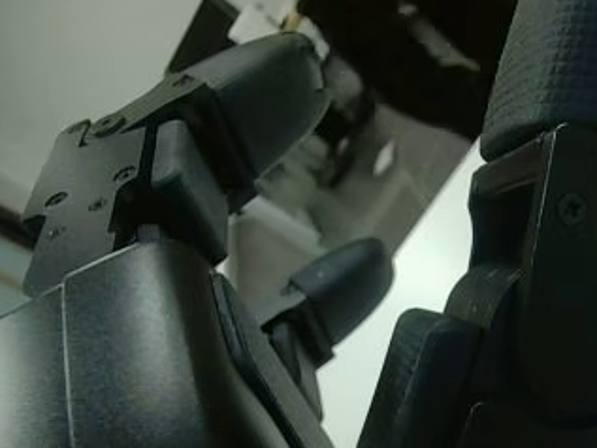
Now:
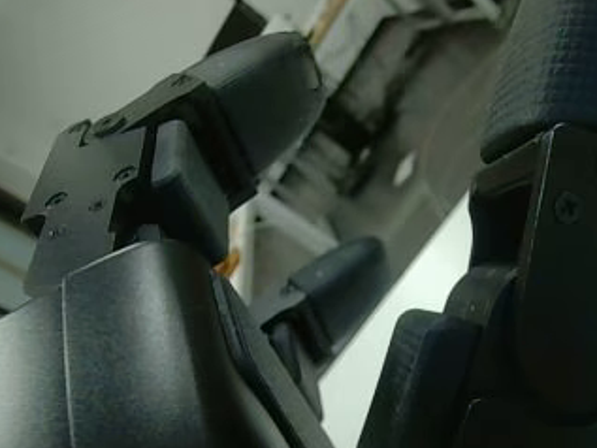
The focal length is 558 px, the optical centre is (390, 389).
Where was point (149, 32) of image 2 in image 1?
[119, 27]
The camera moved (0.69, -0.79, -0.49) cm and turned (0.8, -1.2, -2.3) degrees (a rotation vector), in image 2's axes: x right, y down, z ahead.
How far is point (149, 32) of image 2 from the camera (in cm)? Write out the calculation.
In image 1: (119, 27)
Lens distortion: small
With the camera's turn undone = (119, 27) rotated by (-0.8, 1.2, 2.3) degrees = (150, 31)
Parallax in x = 150 - 149 = 1 px, too small to triangulate
Estimated depth ≈ 348.9 cm
